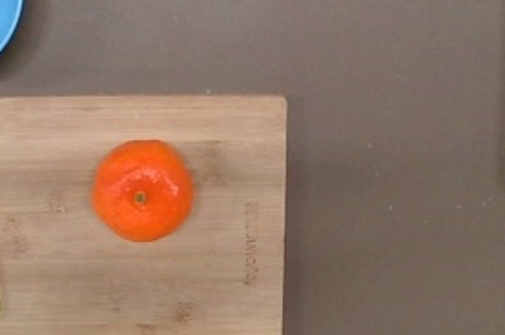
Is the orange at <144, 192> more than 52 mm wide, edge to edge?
Yes
